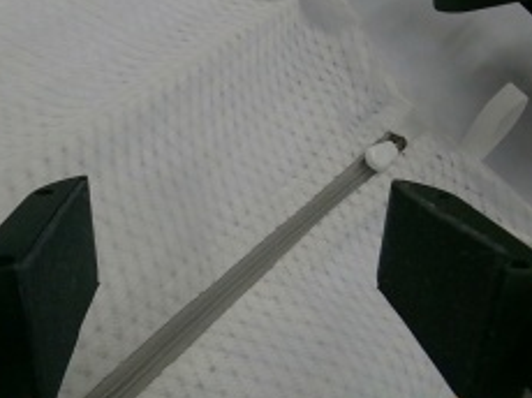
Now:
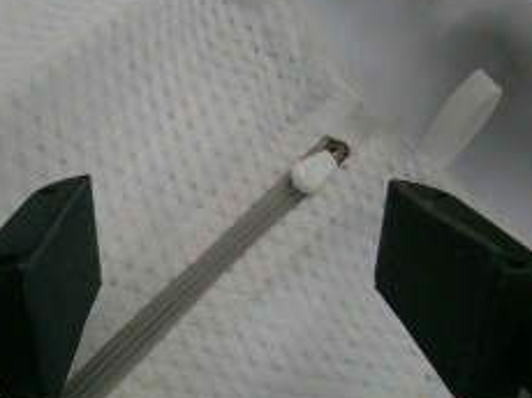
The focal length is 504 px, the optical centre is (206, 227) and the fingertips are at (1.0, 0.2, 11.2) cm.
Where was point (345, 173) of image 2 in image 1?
[404, 159]
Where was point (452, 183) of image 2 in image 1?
[487, 172]
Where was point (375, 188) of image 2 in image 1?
[427, 172]
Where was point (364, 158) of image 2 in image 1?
[418, 149]
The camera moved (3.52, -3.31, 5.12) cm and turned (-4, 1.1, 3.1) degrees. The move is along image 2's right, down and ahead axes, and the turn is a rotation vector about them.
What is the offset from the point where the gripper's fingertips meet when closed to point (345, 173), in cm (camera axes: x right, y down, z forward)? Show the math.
Match in image 1: (404, 159)
Lens distortion: small
Without the rotation = (404, 159) rotated by (4, -1.1, -3.1) degrees = (390, 113)
Parallax in y = 113 - 173 = -60 px
Pixels from centre = 113 - 227 = -114 px
Depth = (focal length * move down - pixels from centre * move ahead) / parallax = (504 * (-3.31) - (-114) * 5.12) / (-60) = (-1668.24 - (-583.68)) / (-60) = -1084.56 / (-60) = 18.1 cm
Right of the camera = (x - centre x) * depth / focal length = (345 - 206) * 18.1 / 504 = 5.0 cm
Down from the camera = (y - centre y) * depth / focal length = (173 - 227) * 18.1 / 504 = -1.9 cm
Offset = (right, down, depth) - fingertips = (5.0, -1.9, 18.1) - (1.0, 0.2, 11.2) = (4.0, -2.1, 6.9) cm
Is that point where the fingertips would close? no
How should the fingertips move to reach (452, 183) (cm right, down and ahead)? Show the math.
Match in image 1: (487, 172)
Lens distortion: small
Without the rotation = (487, 172) rotated by (4, -1.1, -3.1) degrees = (473, 122)
Parallax in y = 122 - 183 = -61 px
Pixels from centre = 122 - 227 = -105 px
Depth = (focal length * move down - pixels from centre * move ahead) / parallax = (504 * (-3.31) - (-105) * 5.12) / (-61) = (-1668.24 - (-537.6)) / (-61) = -1130.64 / (-61) = 18.5 cm
Right of the camera = (x - centre x) * depth / focal length = (452 - 206) * 18.5 / 504 = 9.0 cm
Down from the camera = (y - centre y) * depth / focal length = (183 - 227) * 18.5 / 504 = -1.6 cm
Offset = (right, down, depth) - fingertips = (9.0, -1.6, 18.5) - (1.0, 0.2, 11.2) = (8.0, -1.8, 7.3) cm
Is that point where the fingertips would close? no
